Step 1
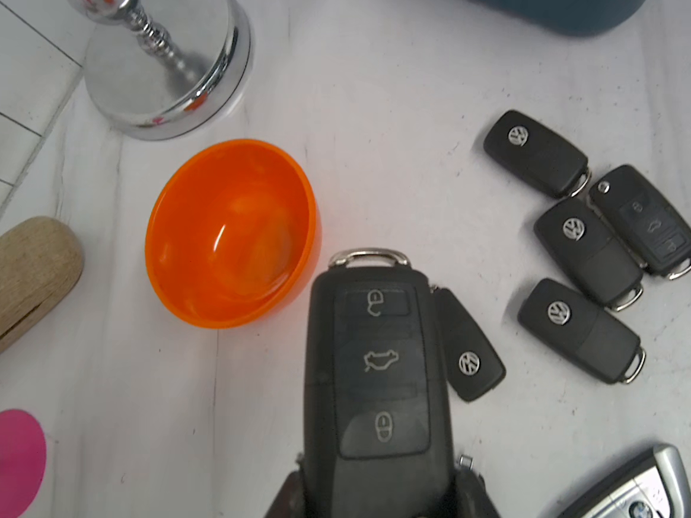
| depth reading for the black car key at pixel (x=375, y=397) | 83 mm |
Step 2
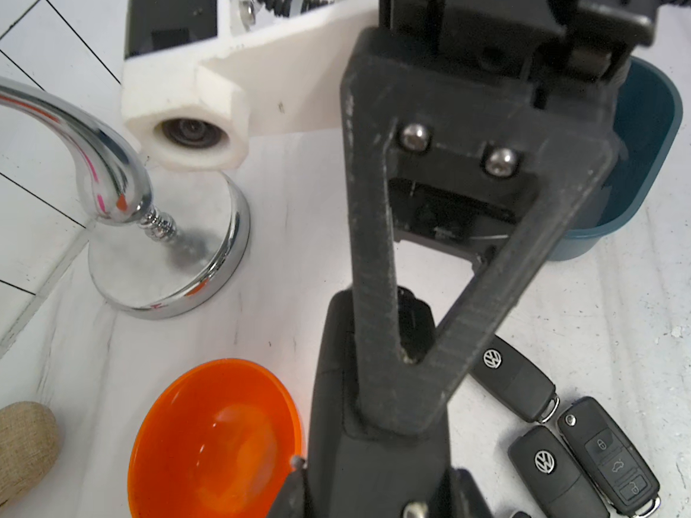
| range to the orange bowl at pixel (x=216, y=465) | 283 mm |
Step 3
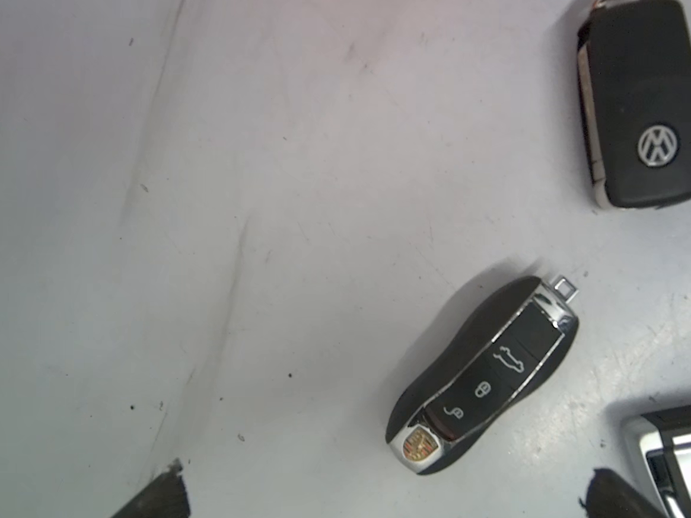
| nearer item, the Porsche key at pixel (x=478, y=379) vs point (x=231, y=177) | the Porsche key at pixel (x=478, y=379) |
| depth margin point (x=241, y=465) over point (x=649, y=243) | 25 mm |
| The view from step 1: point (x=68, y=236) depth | 324 mm |
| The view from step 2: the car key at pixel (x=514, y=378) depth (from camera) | 264 mm |
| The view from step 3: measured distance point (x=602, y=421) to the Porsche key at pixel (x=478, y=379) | 57 mm |
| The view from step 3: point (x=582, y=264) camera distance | 140 mm |
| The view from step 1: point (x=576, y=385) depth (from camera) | 221 mm |
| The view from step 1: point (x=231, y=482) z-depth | 261 mm |
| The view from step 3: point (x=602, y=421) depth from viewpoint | 142 mm |
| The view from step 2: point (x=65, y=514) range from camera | 309 mm |
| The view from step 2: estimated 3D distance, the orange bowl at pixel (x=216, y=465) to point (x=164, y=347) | 108 mm |
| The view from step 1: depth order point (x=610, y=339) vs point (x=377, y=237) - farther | point (x=377, y=237) |
